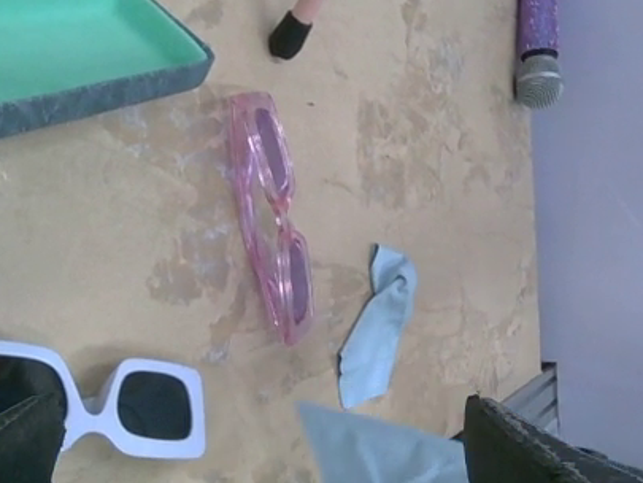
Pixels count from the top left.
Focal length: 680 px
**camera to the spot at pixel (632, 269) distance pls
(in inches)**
31.2 inches.

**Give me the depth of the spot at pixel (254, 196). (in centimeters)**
40.9 centimeters.

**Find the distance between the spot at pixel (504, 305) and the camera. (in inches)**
29.3 inches.

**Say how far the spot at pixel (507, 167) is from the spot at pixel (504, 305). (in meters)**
0.151 meters.

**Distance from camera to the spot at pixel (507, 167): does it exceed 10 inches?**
Yep.

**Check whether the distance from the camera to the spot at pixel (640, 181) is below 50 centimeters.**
Nope.

